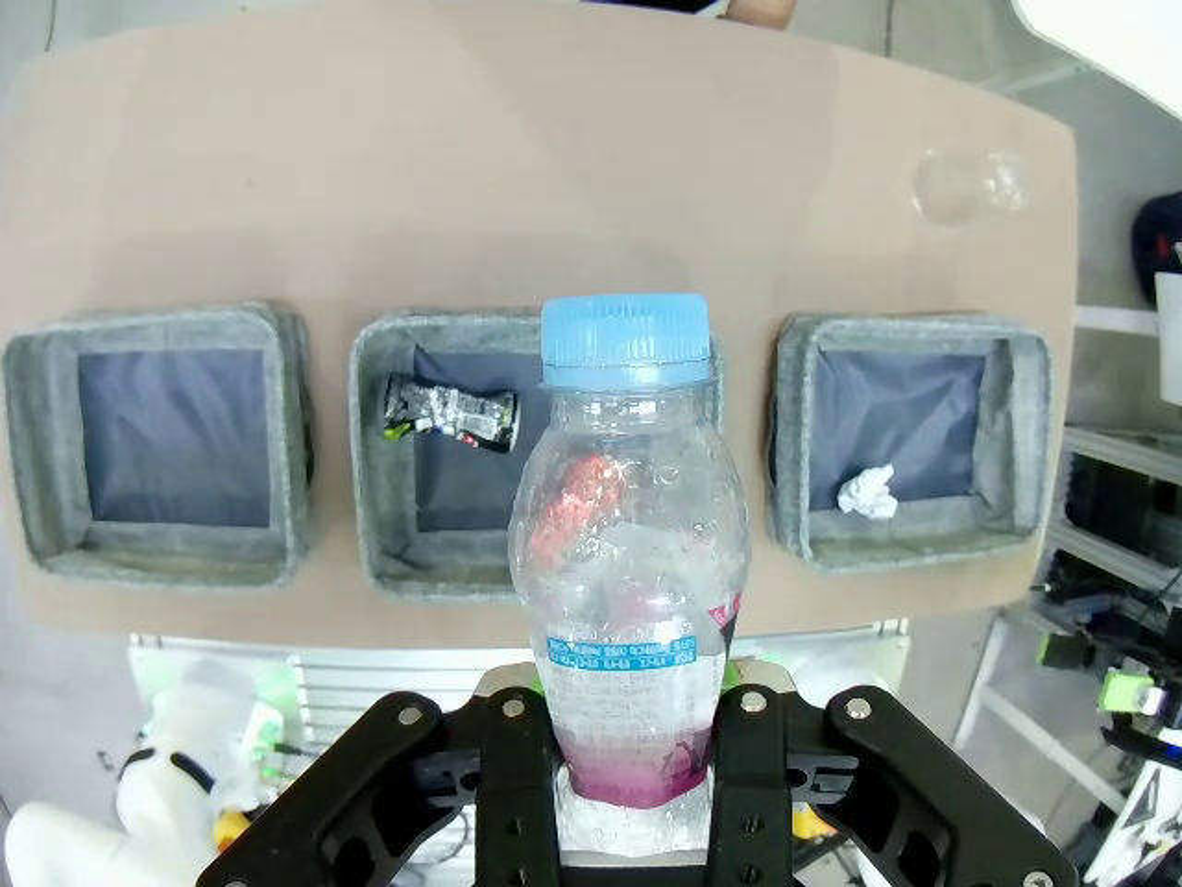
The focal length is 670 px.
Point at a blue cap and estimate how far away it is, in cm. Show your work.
Position in the image: (638, 340)
Opposite edges: (542, 342), (708, 342)
Apparent size = 708 - 542 = 166 px
True size ≈ 2.7 cm
Depth = focal length * true size / apparent size = 670 * 2.7 / 166 = 10.9 cm
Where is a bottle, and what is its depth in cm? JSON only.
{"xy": [630, 536], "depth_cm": 9.9}
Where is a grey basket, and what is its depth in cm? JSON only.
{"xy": [990, 516], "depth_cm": 65.0}
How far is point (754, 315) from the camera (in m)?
0.587
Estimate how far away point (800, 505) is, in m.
0.553
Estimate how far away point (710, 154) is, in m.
0.549
